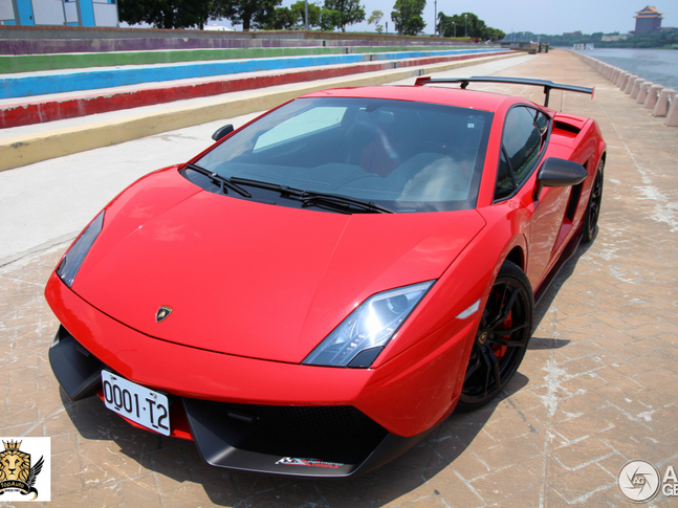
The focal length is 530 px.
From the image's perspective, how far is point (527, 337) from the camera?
2553mm

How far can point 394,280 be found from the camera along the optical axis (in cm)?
188

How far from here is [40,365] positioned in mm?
2648

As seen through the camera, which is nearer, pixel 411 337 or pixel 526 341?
pixel 411 337

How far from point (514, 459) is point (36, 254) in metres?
3.62

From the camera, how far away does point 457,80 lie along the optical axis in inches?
179

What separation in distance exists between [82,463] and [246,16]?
7196 centimetres

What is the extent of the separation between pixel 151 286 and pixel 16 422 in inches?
36.4

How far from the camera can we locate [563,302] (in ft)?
11.7

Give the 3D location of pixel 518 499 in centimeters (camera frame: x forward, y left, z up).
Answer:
(192, -65, -89)

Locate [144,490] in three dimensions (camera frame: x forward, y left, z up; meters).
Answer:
(1.89, 0.70, -0.85)

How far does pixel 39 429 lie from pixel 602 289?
3.54m

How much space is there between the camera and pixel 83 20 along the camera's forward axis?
22.6 m

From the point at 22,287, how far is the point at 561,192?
11.6 ft

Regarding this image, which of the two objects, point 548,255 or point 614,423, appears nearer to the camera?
point 614,423

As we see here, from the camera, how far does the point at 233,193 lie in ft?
8.31

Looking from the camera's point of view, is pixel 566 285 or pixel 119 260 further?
pixel 566 285

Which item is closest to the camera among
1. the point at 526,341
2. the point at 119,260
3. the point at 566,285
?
the point at 119,260

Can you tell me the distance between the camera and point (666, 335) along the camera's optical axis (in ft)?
10.4

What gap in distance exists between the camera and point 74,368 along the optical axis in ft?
6.52

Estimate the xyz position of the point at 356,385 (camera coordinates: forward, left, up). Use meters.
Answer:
(1.63, -0.06, -0.41)

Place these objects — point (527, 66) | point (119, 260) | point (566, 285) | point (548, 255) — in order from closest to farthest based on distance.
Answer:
point (119, 260) → point (548, 255) → point (566, 285) → point (527, 66)

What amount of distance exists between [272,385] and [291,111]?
6.85 ft
